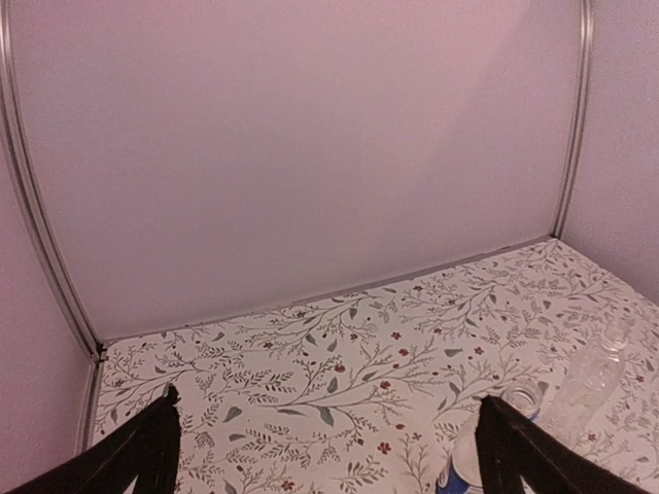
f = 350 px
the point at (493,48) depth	57.4 cm.
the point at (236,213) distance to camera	56.3 cm.
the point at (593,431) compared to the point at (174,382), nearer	The point at (593,431).
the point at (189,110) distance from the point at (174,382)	41.5 cm.
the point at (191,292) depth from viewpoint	59.5 cm.
